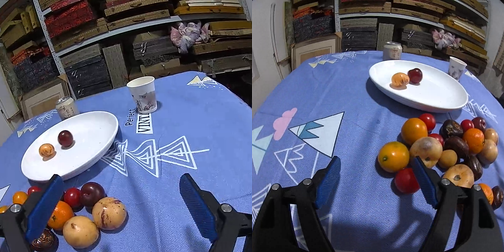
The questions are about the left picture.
Q1. the paper cup near x=143, y=95, width
Report lengths in centimetres.
A1. roughly 6.0cm

Q2. Which one's nearer, the paper cup near x=143, y=95 or the blue tablecloth near x=210, y=137?
A2. the blue tablecloth

Q3. In three-dimensional space, how far apart are the paper cup near x=143, y=95 and the blue tablecloth near x=210, y=137 in centimetres?
A3. roughly 19.2cm

